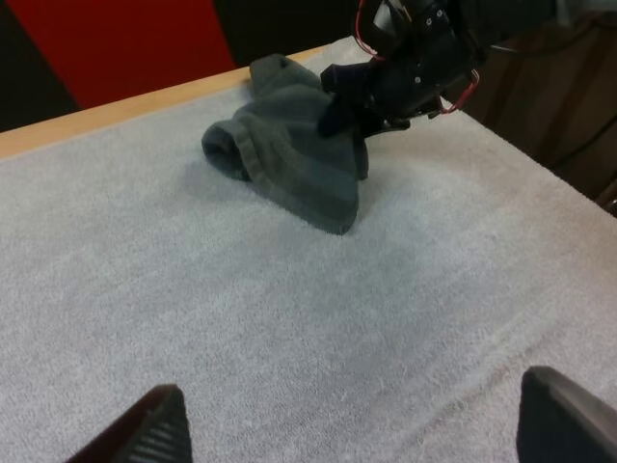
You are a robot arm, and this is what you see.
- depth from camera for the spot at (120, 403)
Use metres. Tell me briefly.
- Around 0.407 m.
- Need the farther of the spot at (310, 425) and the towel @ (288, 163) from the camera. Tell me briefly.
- The towel @ (288, 163) is the more distant one.
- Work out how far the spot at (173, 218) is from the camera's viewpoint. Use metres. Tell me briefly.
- I'd say 0.529 m.
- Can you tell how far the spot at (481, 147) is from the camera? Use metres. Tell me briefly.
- Maybe 0.702 m.
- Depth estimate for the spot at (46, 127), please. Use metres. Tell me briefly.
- That's 0.571 m.
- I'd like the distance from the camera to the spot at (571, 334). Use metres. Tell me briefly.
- That's 0.529 m.
